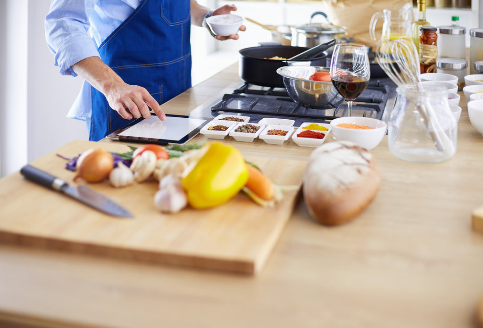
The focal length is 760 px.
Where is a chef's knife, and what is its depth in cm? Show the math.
Location: (75, 192)
Endpoints: (21, 168), (131, 216)
Size in pixels = √((131 - 21)² + (216 - 168)²) = 120 px
Real size ≈ 22.4 cm
Distance from the camera = focal length × real size / size in pixels = 760 × 22.4 / 120 = 141.9 cm
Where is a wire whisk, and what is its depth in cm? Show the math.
Location: (409, 75)
Endpoints: (388, 40), (448, 152)
Size in pixels = √((448 - 388)² + (152 - 40)²) = 127 px
Real size ≈ 29.1 cm
Distance from the camera = focal length × real size / size in pixels = 760 × 29.1 / 127 = 174.1 cm
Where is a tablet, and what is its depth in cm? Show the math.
Location: (161, 130)
Endpoints: (106, 137), (211, 119)
Size in pixels = √((211 - 106)² + (137 - 119)²) = 107 px
Real size ≈ 25.5 cm
Distance from the camera = focal length × real size / size in pixels = 760 × 25.5 / 107 = 181.1 cm
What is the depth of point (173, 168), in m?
1.42
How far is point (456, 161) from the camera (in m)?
1.63
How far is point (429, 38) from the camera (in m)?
2.21
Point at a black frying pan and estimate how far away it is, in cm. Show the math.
Location: (269, 67)
Endpoints: (238, 70), (326, 54)
Size in pixels = √((326 - 238)² + (70 - 54)²) = 89 px
Real size ≈ 25.5 cm
Distance from the camera = focal length × real size / size in pixels = 760 × 25.5 / 89 = 217.8 cm
